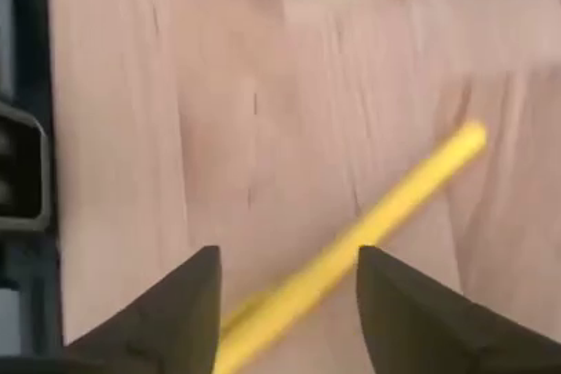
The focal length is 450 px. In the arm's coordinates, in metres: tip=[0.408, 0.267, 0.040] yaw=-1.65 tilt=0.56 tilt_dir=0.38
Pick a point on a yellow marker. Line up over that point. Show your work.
Yellow marker: pixel (261, 322)
Going straight down, the gripper lands at: (315, 261)
Error right in the picture ≈ -0.018 m
Error up in the picture ≈ -0.021 m
Picture right, in the arm's axes = (cos(yaw), sin(yaw)) = (cos(-1.65), sin(-1.65)) = (-0.079, -0.997)
Picture up, in the arm's axes = (-sin(yaw), cos(yaw)) = (0.997, -0.079)
Move = error right · picture right + error up · picture up = -0.018 · (-0.079, -0.997) + (-0.021) · (0.997, -0.079) = (-0.020, 0.020) m
Target = tip + move = (0.408, 0.267) + (-0.020, 0.020) = (0.388, 0.287) m
Length of the move = √((-0.020)² + 0.020²) = 0.028 m
Lined up before moving (within 0.02 m)? 0.028 ≥ 0.02, so no
